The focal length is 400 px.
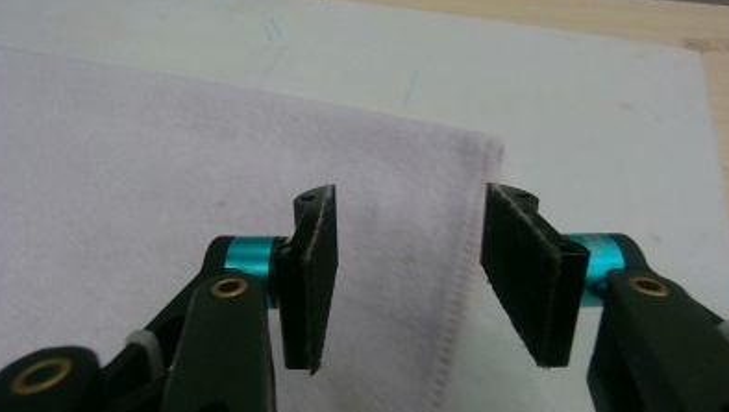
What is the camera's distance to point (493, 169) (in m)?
0.156

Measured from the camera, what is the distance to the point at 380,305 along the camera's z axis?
130 millimetres

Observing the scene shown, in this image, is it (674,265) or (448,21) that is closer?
(674,265)

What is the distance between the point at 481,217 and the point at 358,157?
5.4cm

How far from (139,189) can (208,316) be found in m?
0.123

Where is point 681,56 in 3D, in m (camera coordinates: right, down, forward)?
(0.149, -0.071, 0.185)

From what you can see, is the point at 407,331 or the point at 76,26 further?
the point at 76,26

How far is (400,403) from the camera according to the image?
114mm

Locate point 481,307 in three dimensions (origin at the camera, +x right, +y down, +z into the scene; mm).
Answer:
(37, 32, 128)

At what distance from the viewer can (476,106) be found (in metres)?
0.176

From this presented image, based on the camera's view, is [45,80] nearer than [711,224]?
No

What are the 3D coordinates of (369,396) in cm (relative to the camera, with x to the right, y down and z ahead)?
(0.1, 5.5, 11.6)

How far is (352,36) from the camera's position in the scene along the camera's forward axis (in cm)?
20.9

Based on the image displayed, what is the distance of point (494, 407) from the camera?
0.112m

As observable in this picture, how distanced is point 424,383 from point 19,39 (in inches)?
11.05

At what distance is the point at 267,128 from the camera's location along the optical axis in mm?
176

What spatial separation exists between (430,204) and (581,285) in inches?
3.27

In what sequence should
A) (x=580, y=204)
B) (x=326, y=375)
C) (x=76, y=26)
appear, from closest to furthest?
(x=326, y=375) → (x=580, y=204) → (x=76, y=26)

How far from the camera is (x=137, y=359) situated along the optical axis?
0.063 m

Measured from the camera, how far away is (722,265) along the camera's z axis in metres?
0.130

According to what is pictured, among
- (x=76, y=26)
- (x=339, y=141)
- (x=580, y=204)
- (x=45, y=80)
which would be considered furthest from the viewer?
(x=76, y=26)

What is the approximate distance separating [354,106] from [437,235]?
74 millimetres

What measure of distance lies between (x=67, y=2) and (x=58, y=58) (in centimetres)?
5.9
